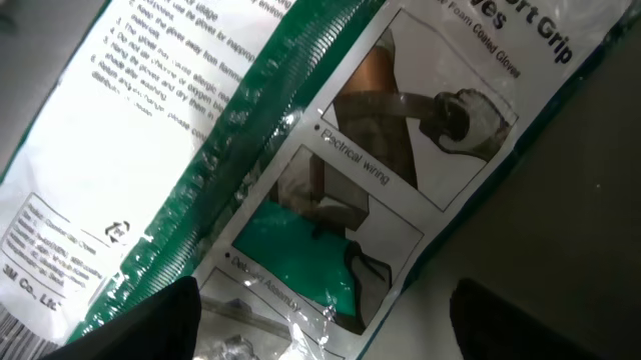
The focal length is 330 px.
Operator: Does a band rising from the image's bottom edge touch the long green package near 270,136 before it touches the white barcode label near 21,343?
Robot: no
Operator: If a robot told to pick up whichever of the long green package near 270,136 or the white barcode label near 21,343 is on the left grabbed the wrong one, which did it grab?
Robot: the long green package
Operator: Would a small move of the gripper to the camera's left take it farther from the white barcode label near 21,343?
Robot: no
